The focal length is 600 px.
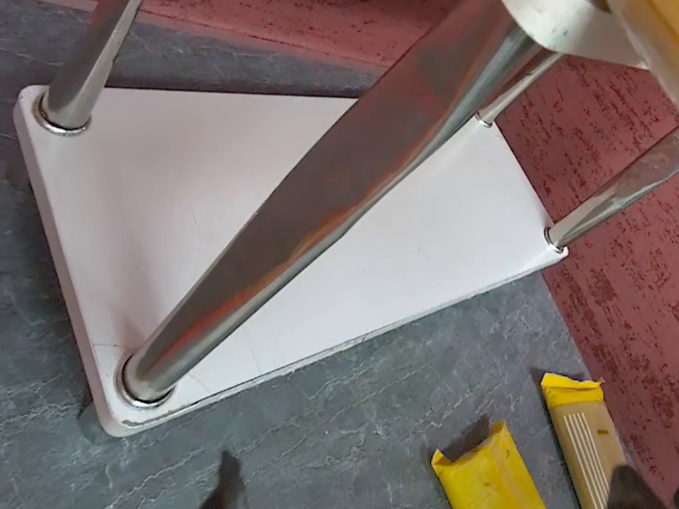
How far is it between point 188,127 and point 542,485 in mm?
422

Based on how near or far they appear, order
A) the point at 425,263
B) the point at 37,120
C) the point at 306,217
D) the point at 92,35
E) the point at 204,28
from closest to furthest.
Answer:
the point at 306,217 → the point at 92,35 → the point at 37,120 → the point at 425,263 → the point at 204,28

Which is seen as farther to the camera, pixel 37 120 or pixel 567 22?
pixel 37 120

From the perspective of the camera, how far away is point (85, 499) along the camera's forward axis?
0.365 metres

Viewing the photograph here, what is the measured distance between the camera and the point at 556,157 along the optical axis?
0.765 m

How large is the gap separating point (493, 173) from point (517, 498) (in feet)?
0.997

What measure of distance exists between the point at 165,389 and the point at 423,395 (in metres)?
0.263

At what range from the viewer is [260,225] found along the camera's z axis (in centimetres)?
24.5

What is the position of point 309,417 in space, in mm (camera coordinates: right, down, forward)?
(-17, 105, 462)

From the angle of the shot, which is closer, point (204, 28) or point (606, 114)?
point (204, 28)

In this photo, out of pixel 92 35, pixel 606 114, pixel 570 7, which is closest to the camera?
pixel 570 7

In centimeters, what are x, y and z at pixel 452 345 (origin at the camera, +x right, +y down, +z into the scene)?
(11.1, 7.7, 58.0)

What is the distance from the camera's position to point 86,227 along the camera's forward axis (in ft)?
1.178

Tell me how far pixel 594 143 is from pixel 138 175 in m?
0.562

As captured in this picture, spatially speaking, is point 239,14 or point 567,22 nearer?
point 567,22

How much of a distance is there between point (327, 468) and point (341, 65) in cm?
41.9

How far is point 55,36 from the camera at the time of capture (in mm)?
490

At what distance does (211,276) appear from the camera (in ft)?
0.891

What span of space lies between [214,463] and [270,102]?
249 mm

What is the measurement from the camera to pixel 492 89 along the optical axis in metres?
0.166

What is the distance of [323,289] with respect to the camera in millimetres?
433

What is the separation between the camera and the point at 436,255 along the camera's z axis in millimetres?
520

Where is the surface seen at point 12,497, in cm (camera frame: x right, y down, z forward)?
(-15.8, 10.9, 34.9)
